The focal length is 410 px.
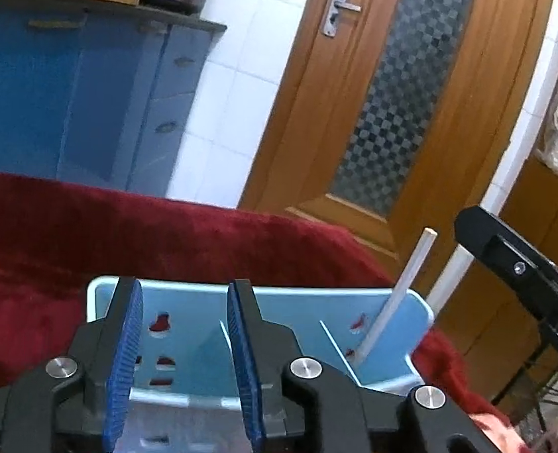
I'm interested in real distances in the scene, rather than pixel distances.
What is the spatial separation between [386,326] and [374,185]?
1.31m

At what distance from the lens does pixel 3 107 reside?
0.55m

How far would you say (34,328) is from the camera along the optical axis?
23.2 cm

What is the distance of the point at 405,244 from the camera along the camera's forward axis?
155.8 cm

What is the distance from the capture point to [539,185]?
1.10m

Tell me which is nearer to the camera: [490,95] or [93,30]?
[93,30]

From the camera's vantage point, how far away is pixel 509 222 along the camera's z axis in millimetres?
1233

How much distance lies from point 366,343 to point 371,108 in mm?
1278

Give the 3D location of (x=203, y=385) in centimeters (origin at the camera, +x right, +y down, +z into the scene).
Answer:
(-3.8, 8.9, 21.3)

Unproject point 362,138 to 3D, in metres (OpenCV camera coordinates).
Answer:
(0.309, -0.310, 1.446)

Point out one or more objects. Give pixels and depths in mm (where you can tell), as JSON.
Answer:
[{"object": "light blue plastic utensil holder", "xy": [185, 360], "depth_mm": 199}, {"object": "white utensil handle", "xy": [397, 294]}]

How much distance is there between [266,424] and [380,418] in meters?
0.02

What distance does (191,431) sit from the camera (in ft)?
0.45

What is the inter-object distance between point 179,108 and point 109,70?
1.777ft

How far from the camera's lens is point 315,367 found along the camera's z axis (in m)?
0.08

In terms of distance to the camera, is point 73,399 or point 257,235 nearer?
point 73,399

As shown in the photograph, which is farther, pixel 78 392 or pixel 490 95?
pixel 490 95

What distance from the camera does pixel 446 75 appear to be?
1305 millimetres
